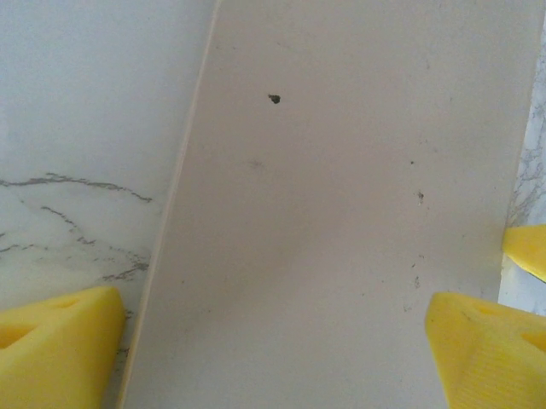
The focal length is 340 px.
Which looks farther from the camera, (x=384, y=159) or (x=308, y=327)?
(x=384, y=159)

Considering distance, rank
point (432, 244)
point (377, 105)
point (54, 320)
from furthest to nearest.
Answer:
point (432, 244) → point (377, 105) → point (54, 320)

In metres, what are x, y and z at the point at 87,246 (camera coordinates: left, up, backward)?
(0.049, -0.012, -0.088)

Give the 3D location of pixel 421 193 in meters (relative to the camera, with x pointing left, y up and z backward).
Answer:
(-0.075, 0.005, -0.167)

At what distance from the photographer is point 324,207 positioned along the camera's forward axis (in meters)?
0.130

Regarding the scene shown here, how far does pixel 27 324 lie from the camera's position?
7.0cm

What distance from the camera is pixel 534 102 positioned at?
9.76 inches

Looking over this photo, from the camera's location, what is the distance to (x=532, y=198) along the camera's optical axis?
0.837ft

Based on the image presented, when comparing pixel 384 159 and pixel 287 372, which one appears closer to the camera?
pixel 287 372

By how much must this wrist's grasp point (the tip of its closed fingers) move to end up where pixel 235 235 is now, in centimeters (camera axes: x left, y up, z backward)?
(1.3, 1.9, -1.4)

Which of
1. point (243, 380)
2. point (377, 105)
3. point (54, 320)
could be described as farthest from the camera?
point (377, 105)

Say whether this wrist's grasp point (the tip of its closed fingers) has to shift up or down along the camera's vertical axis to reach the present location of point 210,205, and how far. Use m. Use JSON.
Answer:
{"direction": "up", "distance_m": 0.029}

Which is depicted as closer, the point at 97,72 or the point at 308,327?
the point at 97,72

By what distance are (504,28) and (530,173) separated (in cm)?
10.8

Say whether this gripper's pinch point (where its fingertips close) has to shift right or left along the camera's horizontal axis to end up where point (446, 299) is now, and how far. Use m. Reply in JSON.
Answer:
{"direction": "right", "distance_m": 0.043}

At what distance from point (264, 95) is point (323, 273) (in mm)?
70

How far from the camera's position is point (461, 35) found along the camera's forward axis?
18.6cm

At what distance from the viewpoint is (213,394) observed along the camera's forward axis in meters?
0.107

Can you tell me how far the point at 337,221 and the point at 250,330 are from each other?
0.176 feet

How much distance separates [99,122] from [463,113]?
0.186 meters

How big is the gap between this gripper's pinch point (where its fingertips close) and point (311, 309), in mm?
39

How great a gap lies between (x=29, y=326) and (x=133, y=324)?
0.029m

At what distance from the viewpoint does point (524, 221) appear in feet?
0.814

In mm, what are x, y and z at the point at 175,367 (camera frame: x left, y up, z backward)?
(29, -50, -100)

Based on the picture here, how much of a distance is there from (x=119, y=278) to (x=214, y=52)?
0.241 feet

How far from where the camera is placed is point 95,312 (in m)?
0.081

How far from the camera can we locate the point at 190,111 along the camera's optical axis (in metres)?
0.101
